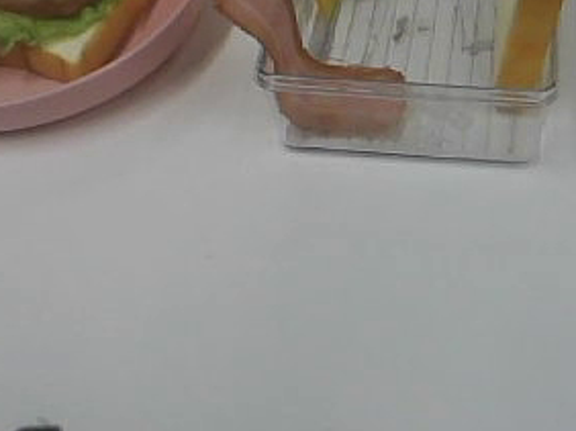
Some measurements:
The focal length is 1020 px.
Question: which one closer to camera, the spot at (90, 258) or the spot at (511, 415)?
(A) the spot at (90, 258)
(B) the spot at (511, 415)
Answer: B

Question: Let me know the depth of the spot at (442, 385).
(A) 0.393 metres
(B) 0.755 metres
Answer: A

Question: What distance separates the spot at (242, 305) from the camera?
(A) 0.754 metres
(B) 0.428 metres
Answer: B

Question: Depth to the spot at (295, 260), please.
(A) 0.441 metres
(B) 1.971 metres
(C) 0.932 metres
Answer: A

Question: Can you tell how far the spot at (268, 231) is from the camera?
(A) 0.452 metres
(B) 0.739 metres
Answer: A

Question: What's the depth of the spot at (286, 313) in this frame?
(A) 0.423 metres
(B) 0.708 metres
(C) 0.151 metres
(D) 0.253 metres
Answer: A

